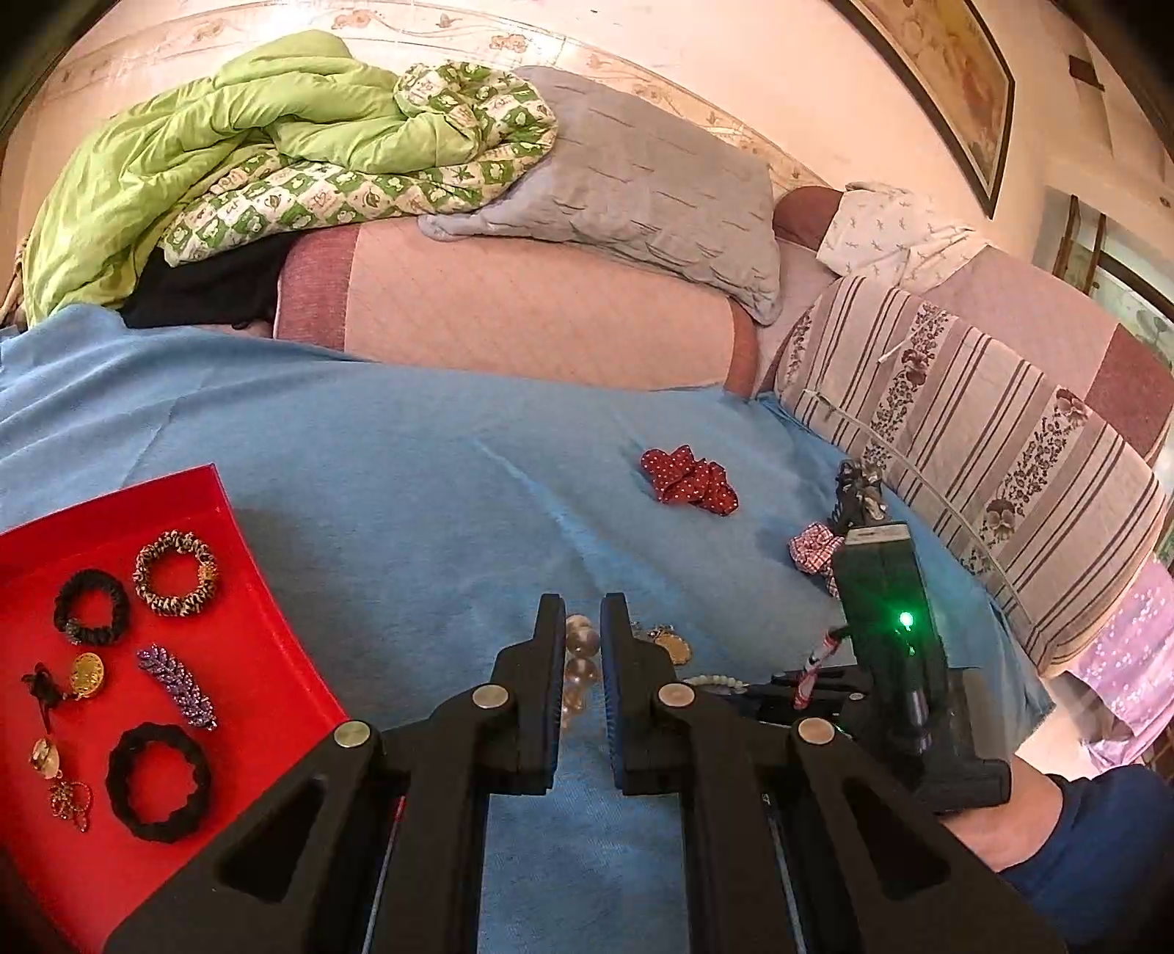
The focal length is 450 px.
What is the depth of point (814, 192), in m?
0.813
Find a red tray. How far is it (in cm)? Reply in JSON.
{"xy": [275, 707], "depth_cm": 15.3}
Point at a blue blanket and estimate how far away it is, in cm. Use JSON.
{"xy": [409, 508], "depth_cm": 30.3}
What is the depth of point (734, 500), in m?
0.424
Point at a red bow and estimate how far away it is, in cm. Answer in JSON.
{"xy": [682, 478], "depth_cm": 41.4}
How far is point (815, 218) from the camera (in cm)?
77.1
